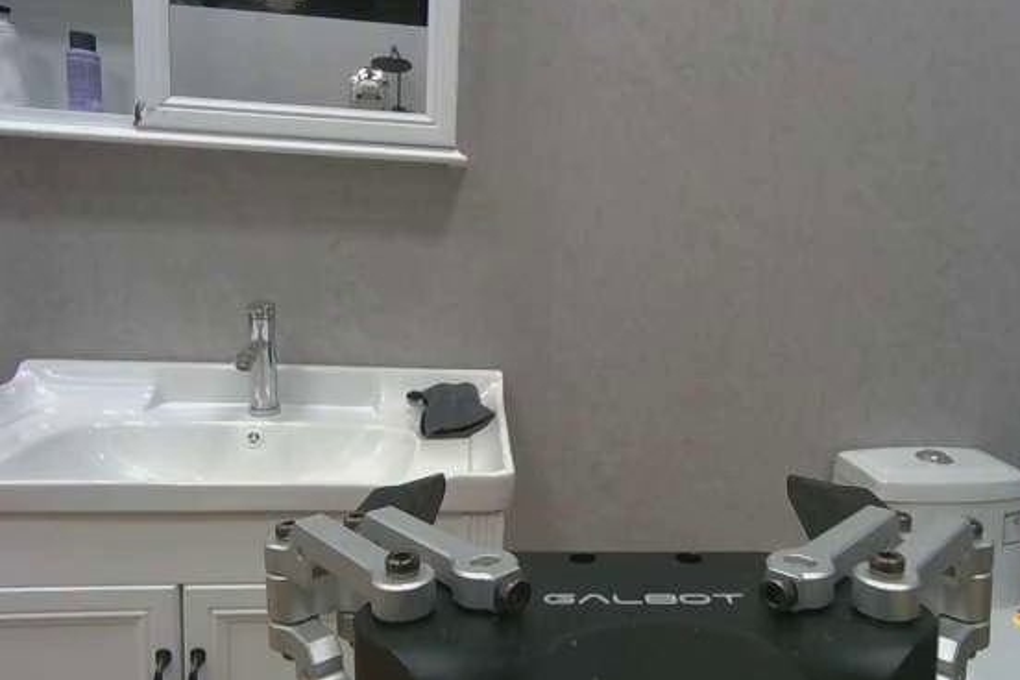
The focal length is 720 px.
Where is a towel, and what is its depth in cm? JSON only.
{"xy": [449, 409], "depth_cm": 116.7}
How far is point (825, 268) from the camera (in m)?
1.42
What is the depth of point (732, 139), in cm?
135.8
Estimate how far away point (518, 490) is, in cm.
139.7
